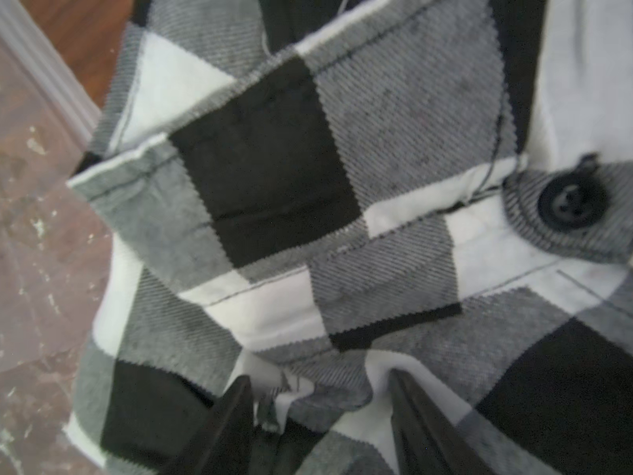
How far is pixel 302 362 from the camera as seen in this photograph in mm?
94

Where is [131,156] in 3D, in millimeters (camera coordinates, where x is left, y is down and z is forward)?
(53, -21, 72)

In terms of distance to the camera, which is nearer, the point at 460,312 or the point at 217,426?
the point at 217,426

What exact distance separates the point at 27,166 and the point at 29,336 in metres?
0.093

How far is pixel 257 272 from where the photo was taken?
0.280 feet

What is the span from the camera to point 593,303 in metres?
0.082

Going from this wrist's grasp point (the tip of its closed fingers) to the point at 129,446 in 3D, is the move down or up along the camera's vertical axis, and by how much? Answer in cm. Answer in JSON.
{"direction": "down", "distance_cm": 2.7}

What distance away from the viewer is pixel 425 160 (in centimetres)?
7.5

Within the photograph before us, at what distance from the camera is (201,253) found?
0.084 m

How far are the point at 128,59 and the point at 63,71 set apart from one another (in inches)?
4.37

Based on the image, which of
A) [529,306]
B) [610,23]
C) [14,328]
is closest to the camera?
[610,23]

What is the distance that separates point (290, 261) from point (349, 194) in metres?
0.026

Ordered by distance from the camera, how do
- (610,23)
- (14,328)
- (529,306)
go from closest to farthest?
(610,23)
(529,306)
(14,328)

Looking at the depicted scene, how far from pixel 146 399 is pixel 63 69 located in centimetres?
16.3

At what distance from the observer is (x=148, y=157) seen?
0.238ft

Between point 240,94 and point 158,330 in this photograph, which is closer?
point 240,94

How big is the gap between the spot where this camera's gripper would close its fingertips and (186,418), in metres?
0.051

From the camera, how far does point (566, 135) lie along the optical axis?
71 millimetres

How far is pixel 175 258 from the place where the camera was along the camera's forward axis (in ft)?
0.278

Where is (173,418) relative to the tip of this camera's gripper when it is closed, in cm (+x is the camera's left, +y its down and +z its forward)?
(5.4, 1.4, 0.5)

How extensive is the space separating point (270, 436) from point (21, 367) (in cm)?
17.4

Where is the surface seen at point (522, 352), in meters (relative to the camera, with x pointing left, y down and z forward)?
(-0.063, 0.033, 0.086)

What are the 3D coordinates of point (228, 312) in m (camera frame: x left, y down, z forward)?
(0.031, 0.024, 0.090)

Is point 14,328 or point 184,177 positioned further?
point 14,328

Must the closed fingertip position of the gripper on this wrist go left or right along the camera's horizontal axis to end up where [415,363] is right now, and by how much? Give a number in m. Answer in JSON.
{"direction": "right", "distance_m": 0.033}

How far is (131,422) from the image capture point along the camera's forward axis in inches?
3.96

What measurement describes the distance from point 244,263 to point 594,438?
111 mm
